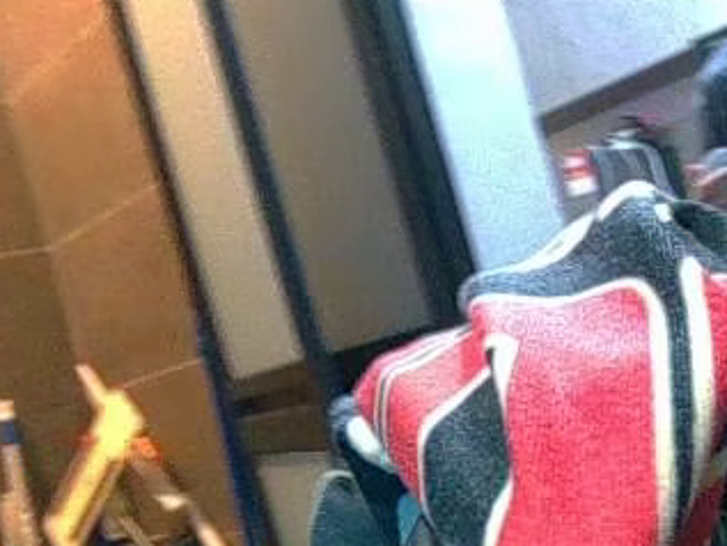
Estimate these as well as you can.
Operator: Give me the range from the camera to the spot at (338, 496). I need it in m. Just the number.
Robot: 0.111
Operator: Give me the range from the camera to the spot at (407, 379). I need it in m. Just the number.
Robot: 0.080
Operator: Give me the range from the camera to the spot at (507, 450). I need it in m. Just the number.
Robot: 0.071
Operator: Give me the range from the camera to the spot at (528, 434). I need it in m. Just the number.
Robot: 0.070
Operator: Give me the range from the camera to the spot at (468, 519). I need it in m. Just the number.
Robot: 0.071
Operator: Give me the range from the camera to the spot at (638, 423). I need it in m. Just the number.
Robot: 0.067
